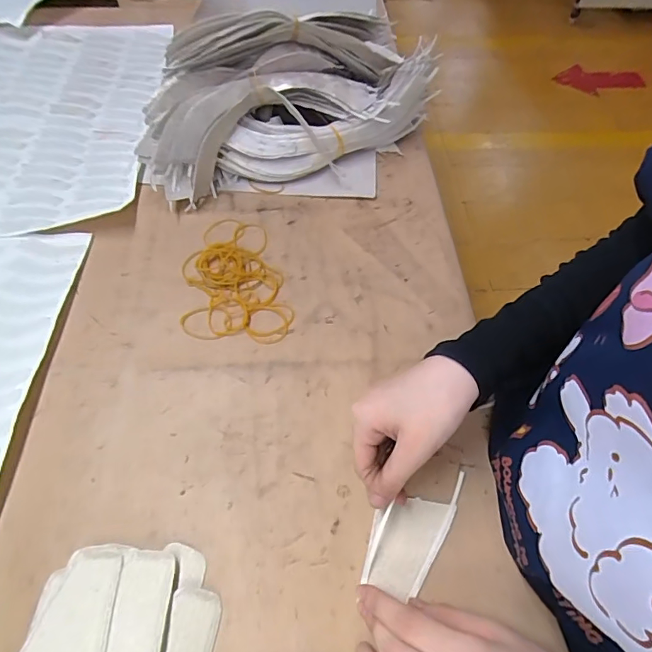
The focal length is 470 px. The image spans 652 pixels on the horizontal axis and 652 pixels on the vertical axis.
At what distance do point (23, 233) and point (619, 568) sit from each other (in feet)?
1.859

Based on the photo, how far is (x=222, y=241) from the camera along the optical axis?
0.495 metres

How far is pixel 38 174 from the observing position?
1.766 feet

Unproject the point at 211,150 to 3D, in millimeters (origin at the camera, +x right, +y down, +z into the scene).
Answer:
(-126, -195, 516)

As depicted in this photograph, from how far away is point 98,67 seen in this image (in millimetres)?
666

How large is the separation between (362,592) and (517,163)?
1792 millimetres

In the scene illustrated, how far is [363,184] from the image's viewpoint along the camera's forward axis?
54.7cm

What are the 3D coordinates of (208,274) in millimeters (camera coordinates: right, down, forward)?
(-116, -51, 466)

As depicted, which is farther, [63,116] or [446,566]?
[63,116]

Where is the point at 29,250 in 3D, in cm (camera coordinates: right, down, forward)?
(-29.8, -7.7, 48.1)

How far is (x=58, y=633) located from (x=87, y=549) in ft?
0.159

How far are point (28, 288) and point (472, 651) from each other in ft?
1.535

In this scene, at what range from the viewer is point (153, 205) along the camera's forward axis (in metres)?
0.524

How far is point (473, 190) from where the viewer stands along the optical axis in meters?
1.658

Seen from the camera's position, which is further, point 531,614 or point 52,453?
point 52,453

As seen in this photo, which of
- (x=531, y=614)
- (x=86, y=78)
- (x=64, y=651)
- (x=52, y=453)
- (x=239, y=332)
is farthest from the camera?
(x=86, y=78)

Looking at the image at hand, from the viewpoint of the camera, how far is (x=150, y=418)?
0.394m

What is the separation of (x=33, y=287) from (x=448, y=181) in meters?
1.518

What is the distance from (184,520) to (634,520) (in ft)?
0.949

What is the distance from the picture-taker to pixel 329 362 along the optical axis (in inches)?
16.53

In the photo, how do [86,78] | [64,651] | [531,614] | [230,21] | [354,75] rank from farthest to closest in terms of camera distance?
[86,78], [354,75], [230,21], [531,614], [64,651]

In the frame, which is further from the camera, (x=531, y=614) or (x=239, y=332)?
(x=239, y=332)

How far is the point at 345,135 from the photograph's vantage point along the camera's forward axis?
1.771ft
